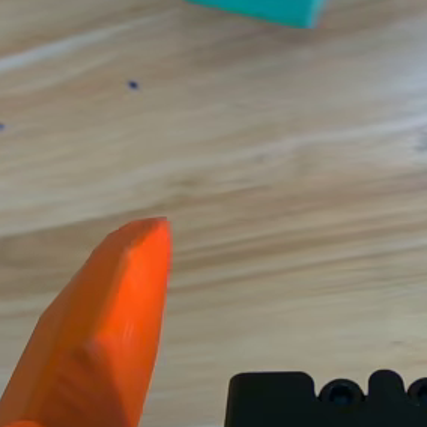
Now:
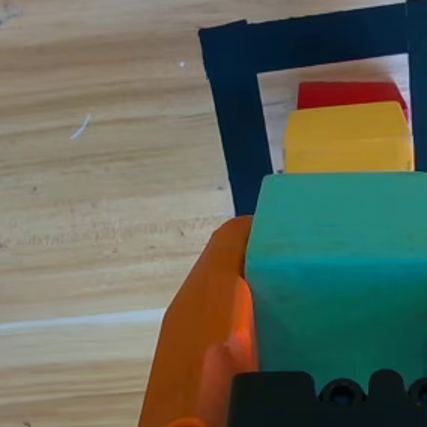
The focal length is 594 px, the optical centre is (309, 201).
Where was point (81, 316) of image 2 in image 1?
out of view
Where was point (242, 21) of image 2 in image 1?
out of view
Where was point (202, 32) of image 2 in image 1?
out of view
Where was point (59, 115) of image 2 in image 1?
out of view
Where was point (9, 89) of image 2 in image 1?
out of view
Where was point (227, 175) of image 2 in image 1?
out of view
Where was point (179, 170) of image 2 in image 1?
out of view
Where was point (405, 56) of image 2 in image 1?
out of view
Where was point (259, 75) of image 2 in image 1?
out of view
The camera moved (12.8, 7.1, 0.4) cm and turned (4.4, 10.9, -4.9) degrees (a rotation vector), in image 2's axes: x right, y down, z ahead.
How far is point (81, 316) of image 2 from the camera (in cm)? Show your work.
Same point in image 1: out of view, so can't triangulate
Estimated depth ≈ 29.5 cm
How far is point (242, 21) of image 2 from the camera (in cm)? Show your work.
Same point in image 1: out of view, so can't triangulate
Estimated depth ≈ 23.5 cm
